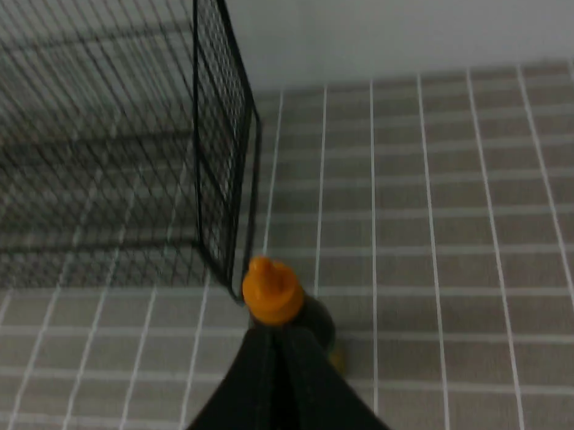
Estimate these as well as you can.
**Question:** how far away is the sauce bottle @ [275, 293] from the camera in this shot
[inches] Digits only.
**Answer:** 11.9

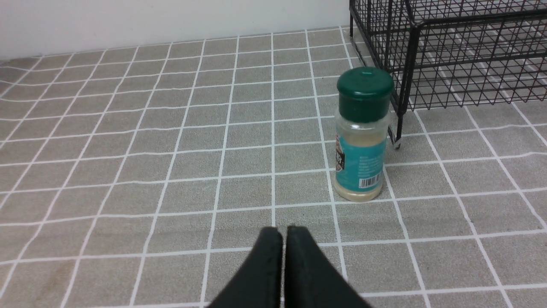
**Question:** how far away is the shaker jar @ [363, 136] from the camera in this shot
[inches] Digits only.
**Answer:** 10.6

